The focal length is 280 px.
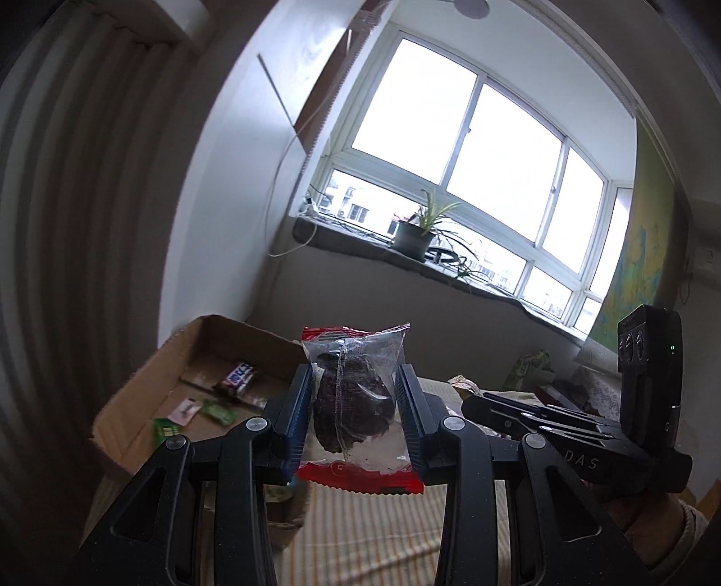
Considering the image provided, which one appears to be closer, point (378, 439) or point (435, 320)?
point (378, 439)

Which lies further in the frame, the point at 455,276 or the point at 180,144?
the point at 455,276

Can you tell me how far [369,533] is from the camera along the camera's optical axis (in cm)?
18.8

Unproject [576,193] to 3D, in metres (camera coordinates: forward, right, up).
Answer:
(1.612, 1.816, 0.878)

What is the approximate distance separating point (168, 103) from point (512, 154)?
205.5cm

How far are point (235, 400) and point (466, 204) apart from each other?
173.0 centimetres

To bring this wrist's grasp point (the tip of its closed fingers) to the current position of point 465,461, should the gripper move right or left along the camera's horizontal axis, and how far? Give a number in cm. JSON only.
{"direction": "right", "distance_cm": 2.8}

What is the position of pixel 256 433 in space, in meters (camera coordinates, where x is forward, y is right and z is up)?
(0.070, -0.029, -0.039)

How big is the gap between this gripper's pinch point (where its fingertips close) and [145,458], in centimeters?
21.2

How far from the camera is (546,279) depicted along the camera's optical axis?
1829mm

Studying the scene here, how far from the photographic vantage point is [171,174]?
0.582 feet

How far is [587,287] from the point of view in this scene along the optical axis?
1821 mm

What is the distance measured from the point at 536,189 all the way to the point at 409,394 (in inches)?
86.43

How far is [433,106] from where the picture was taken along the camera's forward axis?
1399 millimetres

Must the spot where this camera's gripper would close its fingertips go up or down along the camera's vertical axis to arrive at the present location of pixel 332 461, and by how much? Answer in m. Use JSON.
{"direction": "down", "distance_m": 0.026}

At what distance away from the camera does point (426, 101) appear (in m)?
1.39

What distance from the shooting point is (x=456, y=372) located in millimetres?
1040

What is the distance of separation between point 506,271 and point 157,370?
6.769 ft

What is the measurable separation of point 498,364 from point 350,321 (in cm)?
68.4

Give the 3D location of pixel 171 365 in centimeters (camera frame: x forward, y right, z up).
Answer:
(25.3, -20.5, -7.3)

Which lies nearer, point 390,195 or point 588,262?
point 390,195

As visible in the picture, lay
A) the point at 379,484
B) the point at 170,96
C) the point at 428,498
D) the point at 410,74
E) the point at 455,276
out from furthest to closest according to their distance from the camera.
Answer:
the point at 410,74 → the point at 455,276 → the point at 428,498 → the point at 170,96 → the point at 379,484

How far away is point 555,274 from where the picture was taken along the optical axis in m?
1.80

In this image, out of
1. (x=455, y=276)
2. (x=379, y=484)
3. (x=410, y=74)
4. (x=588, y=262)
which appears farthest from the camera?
(x=588, y=262)

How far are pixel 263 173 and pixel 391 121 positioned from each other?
4.476 ft

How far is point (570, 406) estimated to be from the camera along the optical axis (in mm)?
848

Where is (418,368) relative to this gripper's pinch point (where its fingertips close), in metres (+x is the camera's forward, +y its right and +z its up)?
(0.876, 0.239, -0.222)
